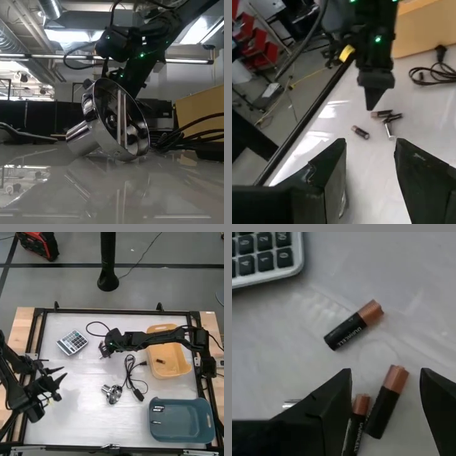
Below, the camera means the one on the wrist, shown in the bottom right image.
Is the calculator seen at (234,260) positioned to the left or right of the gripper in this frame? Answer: left
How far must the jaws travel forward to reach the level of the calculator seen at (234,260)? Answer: 10.2 cm
